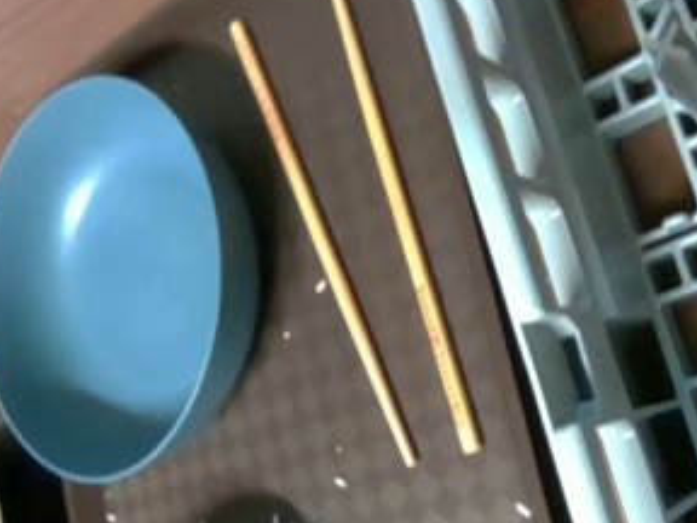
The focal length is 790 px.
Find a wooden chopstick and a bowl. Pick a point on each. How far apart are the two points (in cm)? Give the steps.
Wooden chopstick: at (320, 236), depth ≈ 36.6 cm
Bowl: at (117, 245), depth ≈ 44.6 cm
Difference in the image plane ≈ 12.8 cm
Depth difference = 44.6 - 36.6 = 8.0 cm
Total distance = √(difference in the image plane² + depth difference²) = √(12.8² + 8.0²) = 15.1 cm
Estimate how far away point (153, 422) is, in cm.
42.2
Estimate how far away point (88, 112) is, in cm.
40.7
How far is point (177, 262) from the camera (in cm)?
42.1
